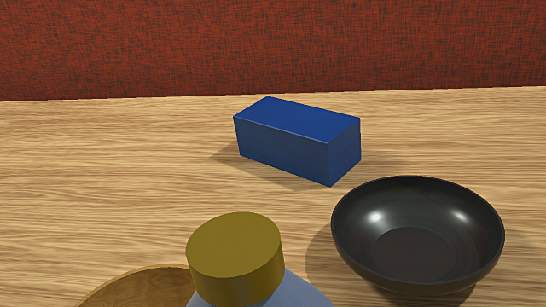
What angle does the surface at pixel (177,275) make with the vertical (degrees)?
13

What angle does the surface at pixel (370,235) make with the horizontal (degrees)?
23

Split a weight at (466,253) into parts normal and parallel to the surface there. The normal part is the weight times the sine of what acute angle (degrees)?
66

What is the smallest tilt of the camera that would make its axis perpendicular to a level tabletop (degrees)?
59

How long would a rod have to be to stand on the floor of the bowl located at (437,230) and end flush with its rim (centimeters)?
2.9

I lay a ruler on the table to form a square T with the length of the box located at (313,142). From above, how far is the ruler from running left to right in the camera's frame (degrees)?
46

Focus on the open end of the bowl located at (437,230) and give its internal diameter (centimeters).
11.2

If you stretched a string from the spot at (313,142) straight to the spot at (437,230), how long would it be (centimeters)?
12.6

